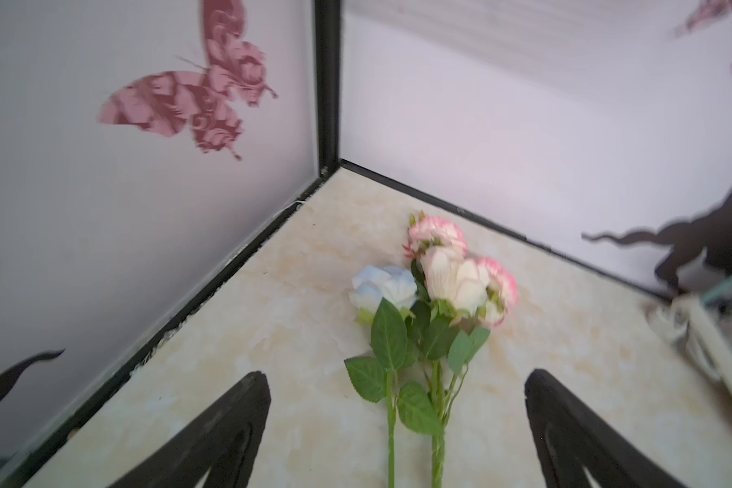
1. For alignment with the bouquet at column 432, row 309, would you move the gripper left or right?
right
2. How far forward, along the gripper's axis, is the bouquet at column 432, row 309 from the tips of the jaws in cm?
16.4 cm
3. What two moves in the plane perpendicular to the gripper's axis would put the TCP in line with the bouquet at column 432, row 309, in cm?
right: 4.1 cm / down: 11.1 cm
